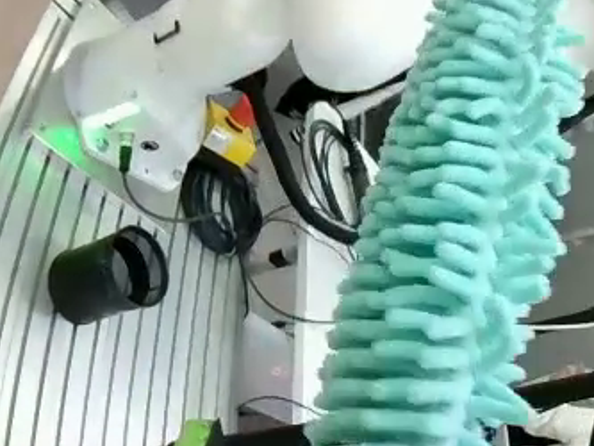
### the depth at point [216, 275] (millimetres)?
901 millimetres

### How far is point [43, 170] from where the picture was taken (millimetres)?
676 millimetres

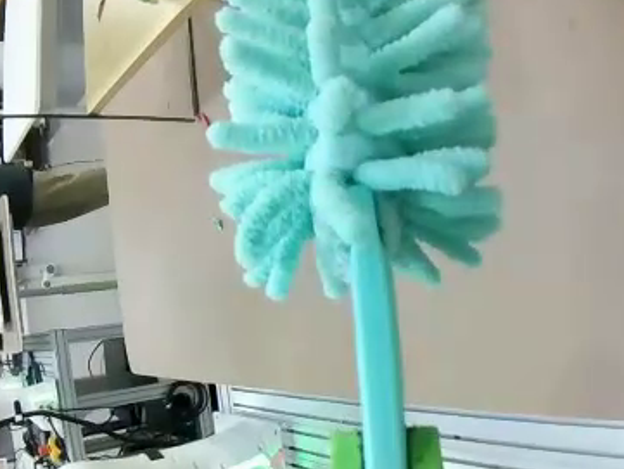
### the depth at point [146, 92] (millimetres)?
992 millimetres

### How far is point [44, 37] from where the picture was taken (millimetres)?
1752 millimetres

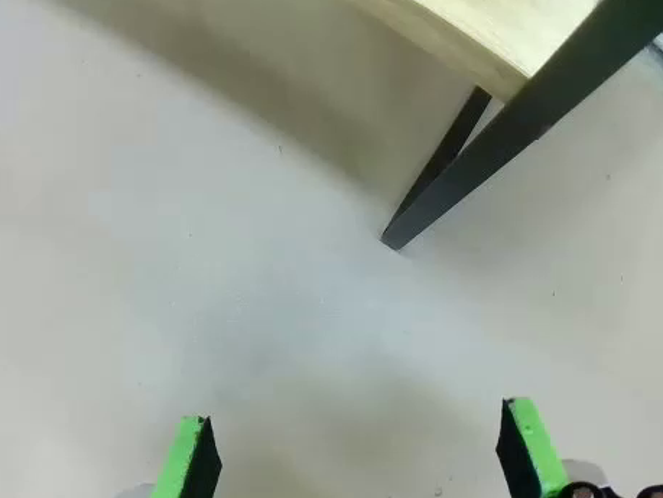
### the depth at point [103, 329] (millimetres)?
228 millimetres

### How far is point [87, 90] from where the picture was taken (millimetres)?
246 millimetres

